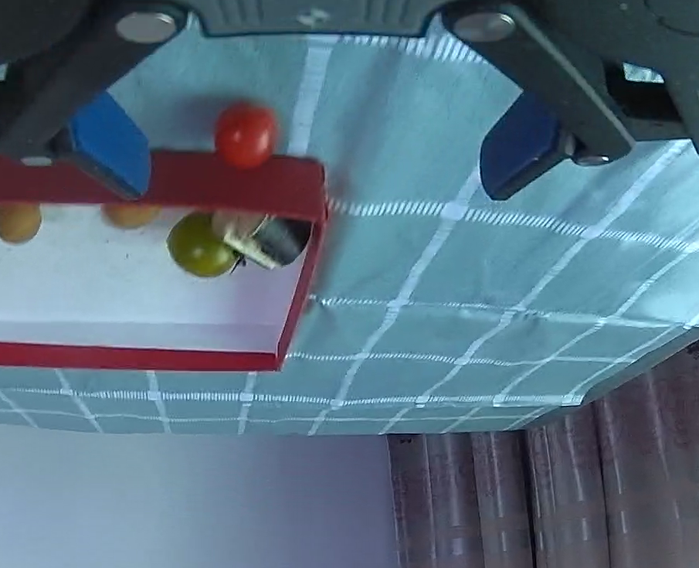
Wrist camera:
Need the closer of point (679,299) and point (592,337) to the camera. point (679,299)
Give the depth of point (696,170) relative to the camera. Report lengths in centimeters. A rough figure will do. 27
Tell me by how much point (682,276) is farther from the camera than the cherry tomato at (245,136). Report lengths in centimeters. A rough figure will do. 16
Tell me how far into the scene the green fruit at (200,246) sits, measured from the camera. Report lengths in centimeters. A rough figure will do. 27
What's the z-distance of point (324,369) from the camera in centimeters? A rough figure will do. 50
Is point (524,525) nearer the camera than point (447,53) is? No.
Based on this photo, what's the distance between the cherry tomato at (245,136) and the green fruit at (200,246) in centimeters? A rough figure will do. 7
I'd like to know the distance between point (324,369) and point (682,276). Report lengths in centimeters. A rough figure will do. 31
